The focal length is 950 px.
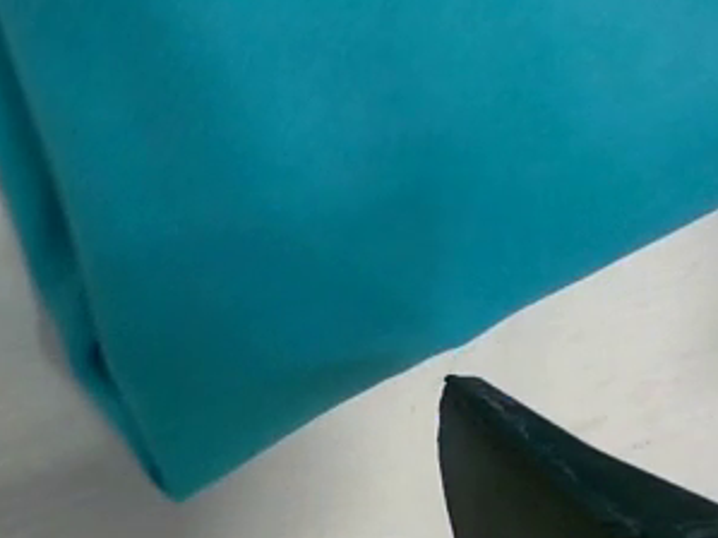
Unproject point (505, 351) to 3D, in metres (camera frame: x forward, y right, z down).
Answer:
(0.224, 0.033, 0.019)

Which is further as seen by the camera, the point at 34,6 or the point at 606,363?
the point at 606,363

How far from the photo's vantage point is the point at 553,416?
0.241 metres

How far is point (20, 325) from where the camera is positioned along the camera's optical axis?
0.158 m

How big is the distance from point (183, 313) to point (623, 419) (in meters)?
0.137

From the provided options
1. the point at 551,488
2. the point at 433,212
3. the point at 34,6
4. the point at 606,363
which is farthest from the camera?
the point at 606,363

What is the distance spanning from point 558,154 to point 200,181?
73 millimetres

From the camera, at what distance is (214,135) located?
0.508 ft

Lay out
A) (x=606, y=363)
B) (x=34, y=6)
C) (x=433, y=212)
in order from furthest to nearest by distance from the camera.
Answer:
(x=606, y=363) → (x=433, y=212) → (x=34, y=6)

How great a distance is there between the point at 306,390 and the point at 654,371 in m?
0.112

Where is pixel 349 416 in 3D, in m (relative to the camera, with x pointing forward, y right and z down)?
(0.206, -0.003, 0.032)

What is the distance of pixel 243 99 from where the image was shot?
155 mm

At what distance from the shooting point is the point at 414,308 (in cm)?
18.6

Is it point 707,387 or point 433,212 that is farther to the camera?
point 707,387

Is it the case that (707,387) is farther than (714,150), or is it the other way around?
(707,387)

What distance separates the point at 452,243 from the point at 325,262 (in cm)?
2.7

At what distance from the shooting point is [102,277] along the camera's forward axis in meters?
0.154

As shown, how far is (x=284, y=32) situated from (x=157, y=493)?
9.4cm

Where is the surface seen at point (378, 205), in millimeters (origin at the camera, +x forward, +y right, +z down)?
(175, 3, -11)

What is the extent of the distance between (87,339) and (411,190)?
0.214 feet

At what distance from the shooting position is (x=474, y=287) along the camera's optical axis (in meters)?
0.191

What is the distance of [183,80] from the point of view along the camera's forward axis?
150mm

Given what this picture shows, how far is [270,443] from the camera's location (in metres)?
0.187
